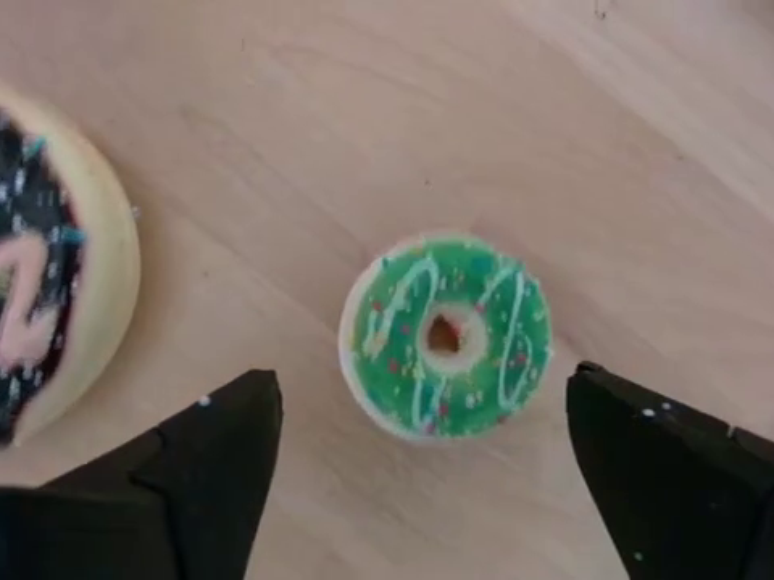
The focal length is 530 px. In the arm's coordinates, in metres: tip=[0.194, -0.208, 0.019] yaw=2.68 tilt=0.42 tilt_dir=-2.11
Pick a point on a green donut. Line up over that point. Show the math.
Green donut: pixel (444, 335)
Going straight down, the gripper lands at: (422, 381)
Error right in the image ≈ 0.005 m
Error up in the image ≈ 0.010 m
Image right, in the arm's axes = (cos(yaw), sin(yaw)) = (cos(2.68), sin(2.68)) = (-0.895, 0.445)
Image up, in the arm's axes = (-sin(yaw), cos(yaw)) = (-0.445, -0.895)
Move = error right × image right + error up × image up = 0.005 × (-0.895, 0.445) + 0.010 × (-0.445, -0.895) = (-0.009, -0.007) m
Goal = tip + move = (0.194, -0.208) + (-0.009, -0.007) = (0.185, -0.215) m
Length of the move = √((-0.009)² + (-0.007)²) = 0.011 m
Lined up before moving (within 0.02 m)? 0.011 < 0.02, so yes
